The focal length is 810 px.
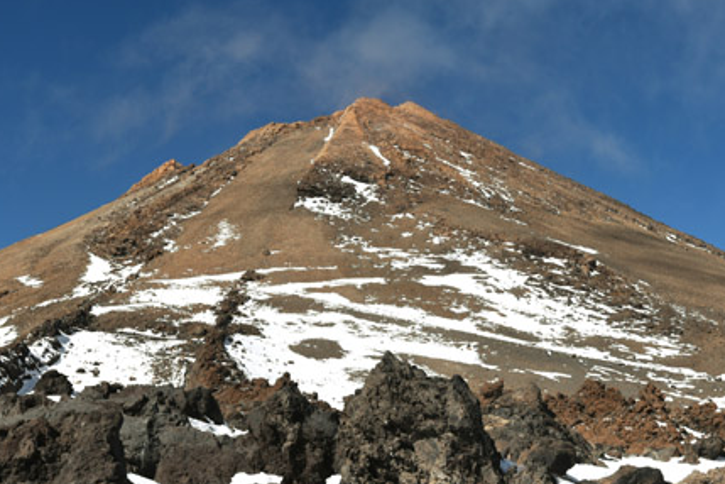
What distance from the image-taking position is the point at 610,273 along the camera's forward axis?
63.8 meters

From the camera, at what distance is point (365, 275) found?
191ft

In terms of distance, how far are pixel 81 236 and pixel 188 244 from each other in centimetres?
1459

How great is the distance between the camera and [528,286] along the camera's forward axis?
58.3 metres

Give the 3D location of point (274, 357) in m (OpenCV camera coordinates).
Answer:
(-4.43, 5.88, 41.90)

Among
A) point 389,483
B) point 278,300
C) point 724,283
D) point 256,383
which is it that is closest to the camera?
point 389,483

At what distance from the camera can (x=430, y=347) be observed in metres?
44.8

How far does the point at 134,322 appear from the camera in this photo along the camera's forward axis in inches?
1817

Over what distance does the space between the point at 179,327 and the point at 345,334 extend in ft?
29.9

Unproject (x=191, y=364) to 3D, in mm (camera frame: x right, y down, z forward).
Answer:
(-8128, 5847, 39657)

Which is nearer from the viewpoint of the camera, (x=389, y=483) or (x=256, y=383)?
(x=389, y=483)

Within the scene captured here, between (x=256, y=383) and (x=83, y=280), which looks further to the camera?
(x=83, y=280)

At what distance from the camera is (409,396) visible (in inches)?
520

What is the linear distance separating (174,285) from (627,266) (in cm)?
3648

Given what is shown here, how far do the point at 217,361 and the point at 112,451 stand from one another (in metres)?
29.2

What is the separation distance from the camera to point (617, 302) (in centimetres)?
5826

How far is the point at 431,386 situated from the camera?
43.8 feet

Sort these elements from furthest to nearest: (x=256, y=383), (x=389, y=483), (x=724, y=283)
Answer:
(x=724, y=283) → (x=256, y=383) → (x=389, y=483)

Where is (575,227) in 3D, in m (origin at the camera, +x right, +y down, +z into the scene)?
(20.59, -1.36, 77.29)

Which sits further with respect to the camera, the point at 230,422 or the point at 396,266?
the point at 396,266

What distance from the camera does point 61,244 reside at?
74.5m

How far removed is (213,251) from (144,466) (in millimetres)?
51933

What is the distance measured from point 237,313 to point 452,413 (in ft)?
119
